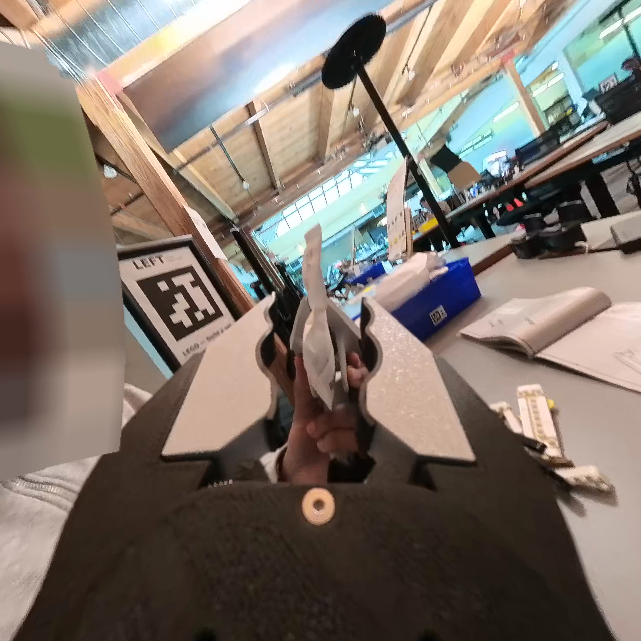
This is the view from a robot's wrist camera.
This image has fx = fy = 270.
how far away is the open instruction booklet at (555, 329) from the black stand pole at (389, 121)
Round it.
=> Just about 1.69 m.
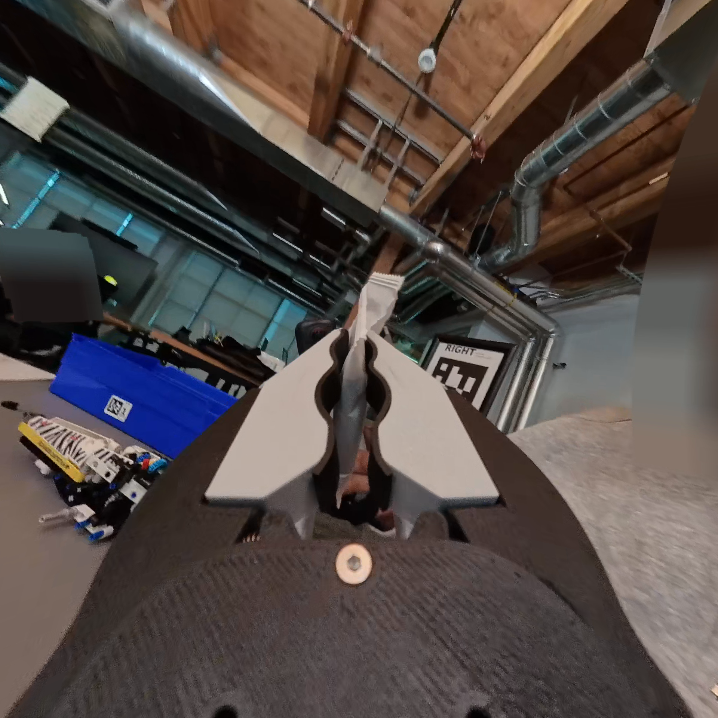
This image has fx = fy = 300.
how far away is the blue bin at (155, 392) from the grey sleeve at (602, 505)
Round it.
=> Just about 0.58 m.
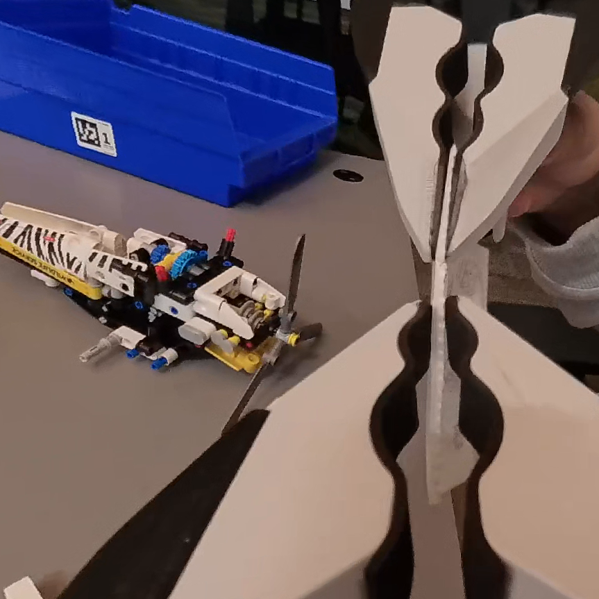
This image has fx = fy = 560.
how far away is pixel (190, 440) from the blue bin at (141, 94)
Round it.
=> Just about 0.33 m.
